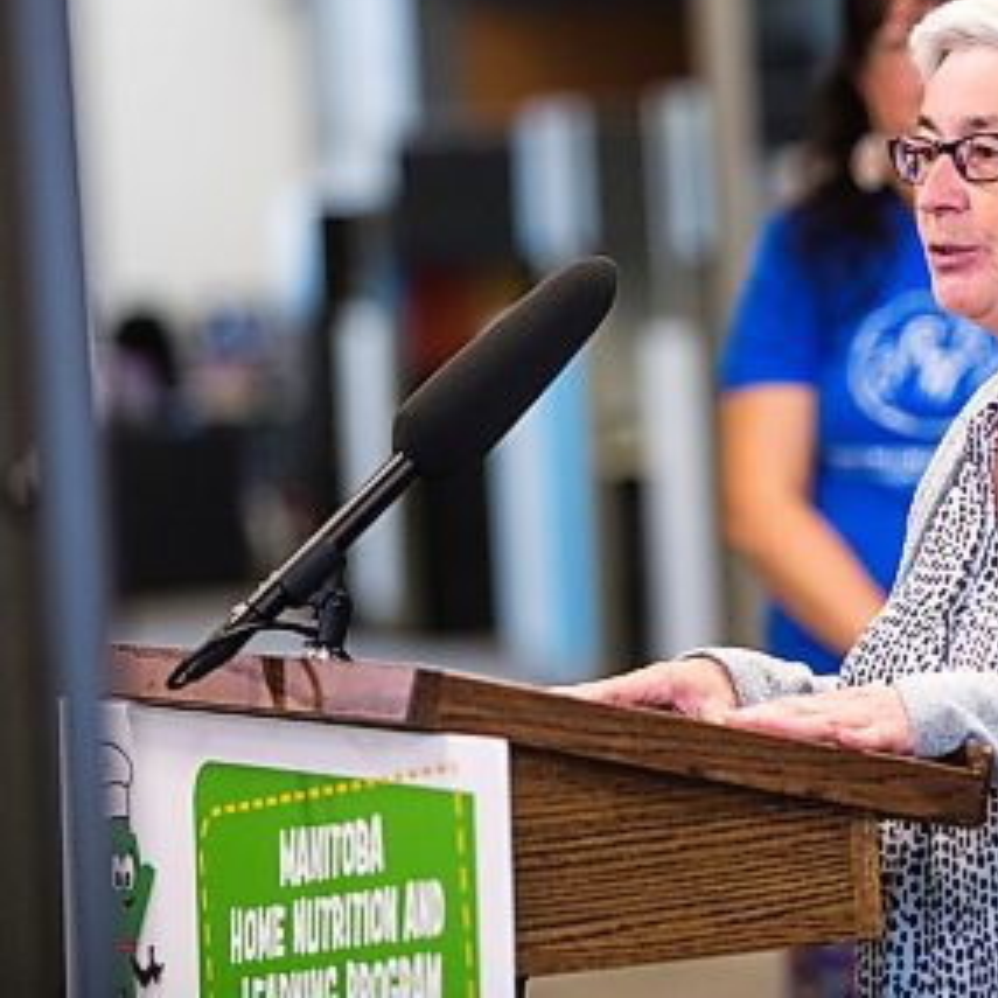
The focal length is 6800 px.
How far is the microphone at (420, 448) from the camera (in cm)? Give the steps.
Edge pixels: (565, 266), (216, 669)
Physical size across the line of sight ≈ 35.0 cm
Size in pixels = √((565 − 216)² + (669 − 266)²) = 533 px
Depth = focal length × physical size ÷ size in pixels = 6800 × 35.0 ÷ 533 = 446.5 cm
